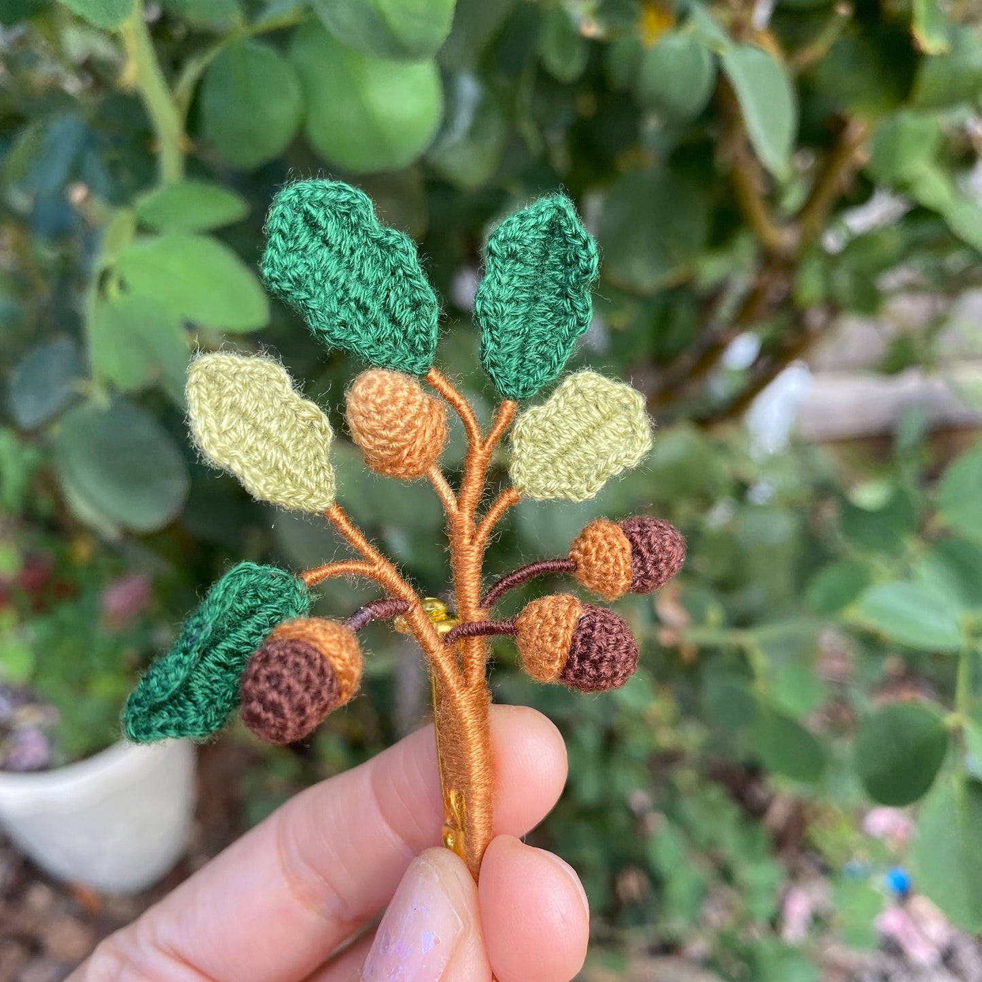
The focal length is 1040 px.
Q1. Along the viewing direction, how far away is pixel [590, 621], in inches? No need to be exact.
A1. approximately 5 inches

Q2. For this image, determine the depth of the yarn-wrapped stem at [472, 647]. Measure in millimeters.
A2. approximately 142 millimeters

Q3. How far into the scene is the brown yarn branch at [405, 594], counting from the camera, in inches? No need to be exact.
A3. approximately 5 inches

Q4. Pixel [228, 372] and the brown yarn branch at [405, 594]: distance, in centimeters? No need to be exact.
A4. approximately 4 centimeters

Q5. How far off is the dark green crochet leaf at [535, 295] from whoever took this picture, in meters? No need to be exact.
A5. approximately 0.13 meters

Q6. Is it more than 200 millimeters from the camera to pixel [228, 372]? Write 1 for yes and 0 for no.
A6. 0

